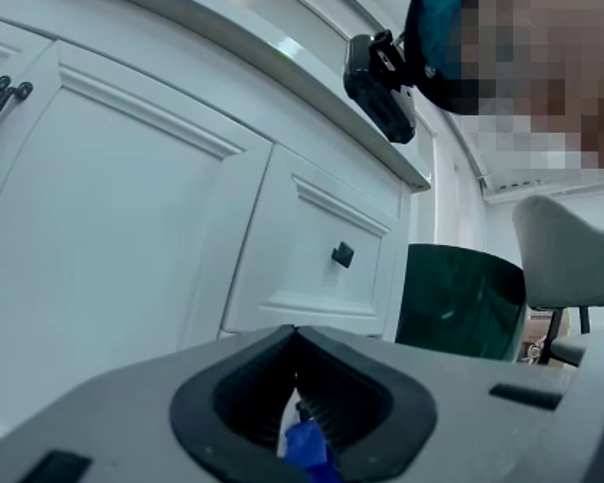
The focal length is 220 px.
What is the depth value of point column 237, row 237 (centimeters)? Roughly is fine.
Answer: 23 centimeters
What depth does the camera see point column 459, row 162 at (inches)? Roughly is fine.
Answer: 108 inches
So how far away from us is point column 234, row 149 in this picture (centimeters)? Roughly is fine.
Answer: 23 centimeters
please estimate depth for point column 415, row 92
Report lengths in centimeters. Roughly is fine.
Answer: 196 centimeters
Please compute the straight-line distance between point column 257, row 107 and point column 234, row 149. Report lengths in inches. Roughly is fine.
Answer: 3 inches
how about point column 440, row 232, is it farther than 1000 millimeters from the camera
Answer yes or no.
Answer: Yes
